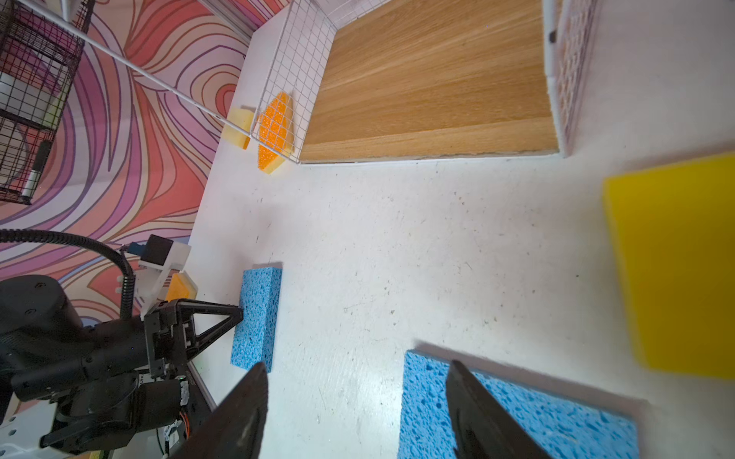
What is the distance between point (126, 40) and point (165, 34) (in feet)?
0.266

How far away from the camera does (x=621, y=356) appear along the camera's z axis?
0.135 m

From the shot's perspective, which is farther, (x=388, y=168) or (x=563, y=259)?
(x=388, y=168)

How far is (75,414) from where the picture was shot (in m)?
0.324

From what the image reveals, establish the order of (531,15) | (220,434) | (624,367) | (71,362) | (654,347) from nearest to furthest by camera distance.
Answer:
1. (220,434)
2. (654,347)
3. (624,367)
4. (531,15)
5. (71,362)

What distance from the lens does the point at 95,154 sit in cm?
54.8

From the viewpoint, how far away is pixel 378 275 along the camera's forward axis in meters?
0.244

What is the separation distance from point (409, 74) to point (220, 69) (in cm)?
64.5

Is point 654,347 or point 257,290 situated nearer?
point 654,347

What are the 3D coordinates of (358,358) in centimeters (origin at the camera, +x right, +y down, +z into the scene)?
(0.6, 11.2, 23.8)

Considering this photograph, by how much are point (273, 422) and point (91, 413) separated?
0.246 meters

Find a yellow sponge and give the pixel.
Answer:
[672, 259]

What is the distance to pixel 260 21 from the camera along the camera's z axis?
681mm

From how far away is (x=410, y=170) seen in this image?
0.810 feet

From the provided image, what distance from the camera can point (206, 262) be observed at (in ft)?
1.719

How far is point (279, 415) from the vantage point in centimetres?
28.8

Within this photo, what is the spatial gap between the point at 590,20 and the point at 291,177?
33.4 cm

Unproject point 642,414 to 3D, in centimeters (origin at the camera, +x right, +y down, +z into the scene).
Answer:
(14.4, 8.5, 12.8)
